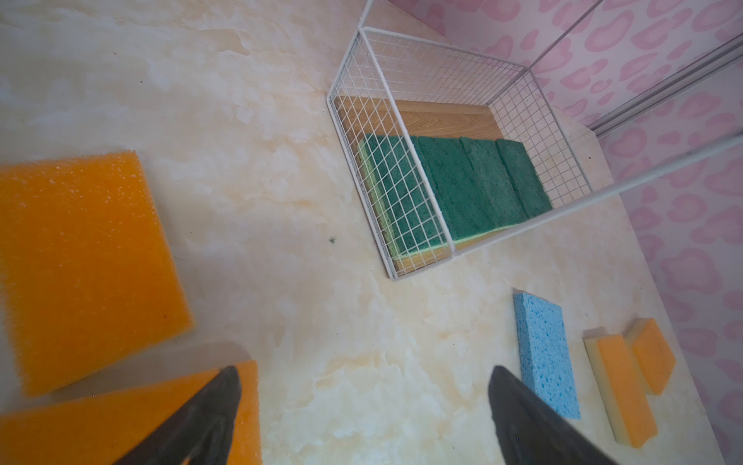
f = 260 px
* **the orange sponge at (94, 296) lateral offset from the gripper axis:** 14.2 centimeters to the left
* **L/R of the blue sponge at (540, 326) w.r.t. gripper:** Right
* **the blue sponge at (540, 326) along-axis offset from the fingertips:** 16.5 centimeters
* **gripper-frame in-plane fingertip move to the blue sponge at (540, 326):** 21.5 centimeters to the right, then 14.5 centimeters down
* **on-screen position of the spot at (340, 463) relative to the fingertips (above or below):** Below
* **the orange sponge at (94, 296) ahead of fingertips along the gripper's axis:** 5.1 centimeters
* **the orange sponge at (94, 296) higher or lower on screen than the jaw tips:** Higher
